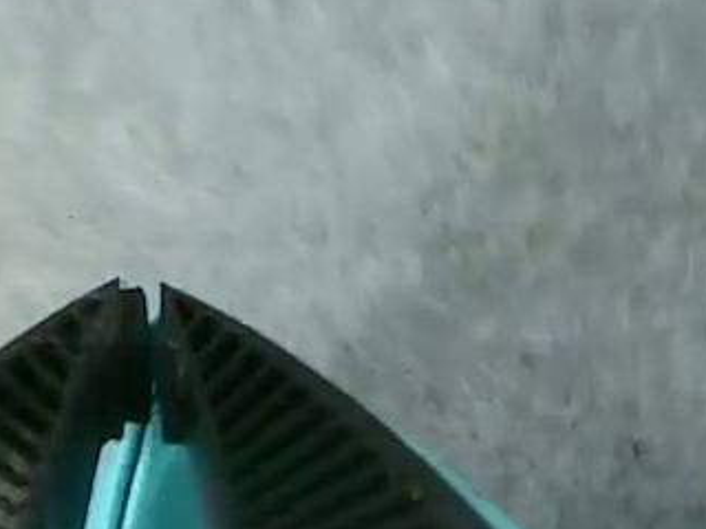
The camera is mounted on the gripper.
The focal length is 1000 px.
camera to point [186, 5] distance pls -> 23.6 centimetres
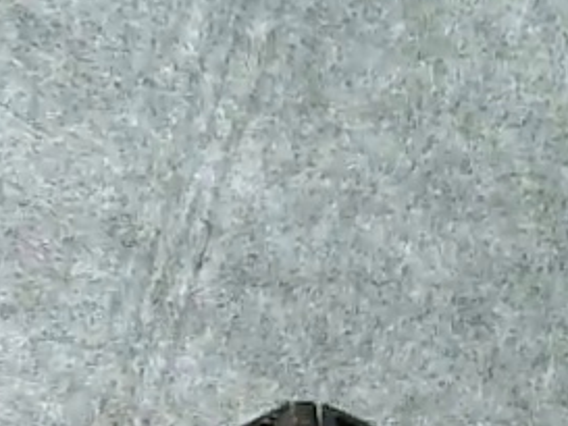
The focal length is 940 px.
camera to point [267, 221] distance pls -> 24.4 centimetres
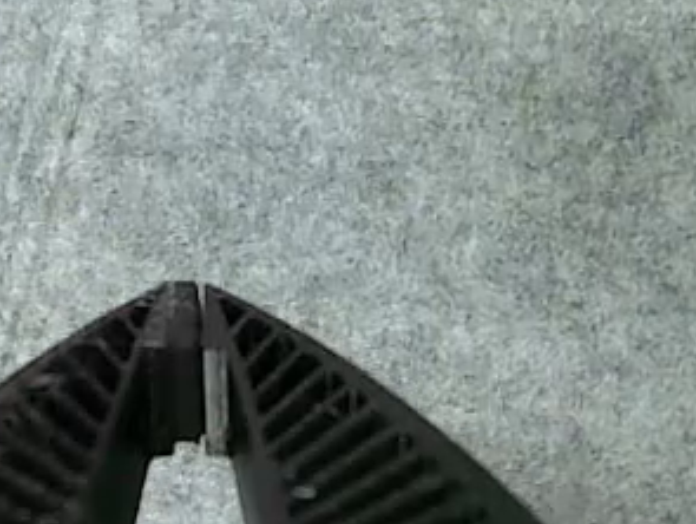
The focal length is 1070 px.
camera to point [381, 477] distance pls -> 10.1 centimetres
